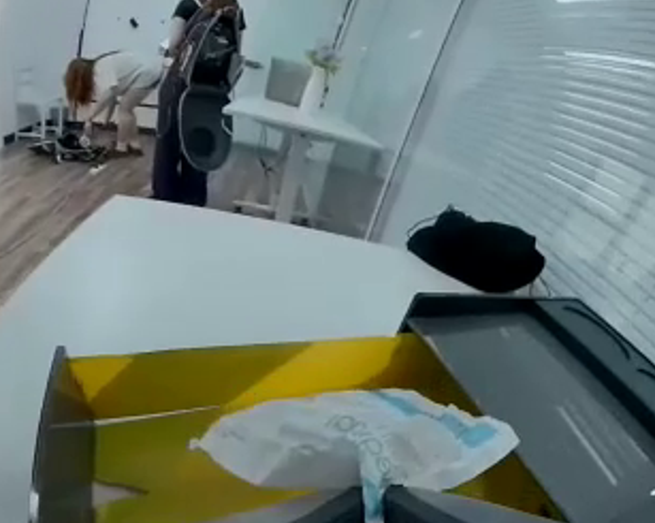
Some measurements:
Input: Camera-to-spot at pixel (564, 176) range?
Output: 440 millimeters.
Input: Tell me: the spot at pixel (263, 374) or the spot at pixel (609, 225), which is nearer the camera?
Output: The spot at pixel (263, 374).
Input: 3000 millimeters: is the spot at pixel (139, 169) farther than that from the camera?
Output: No.
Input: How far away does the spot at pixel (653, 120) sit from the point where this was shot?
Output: 294 millimeters.
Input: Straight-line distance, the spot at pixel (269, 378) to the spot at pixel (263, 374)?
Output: 5 millimeters.
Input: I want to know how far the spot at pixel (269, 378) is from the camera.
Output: 177 millimeters.
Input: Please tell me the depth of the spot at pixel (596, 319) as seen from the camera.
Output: 239 millimeters.
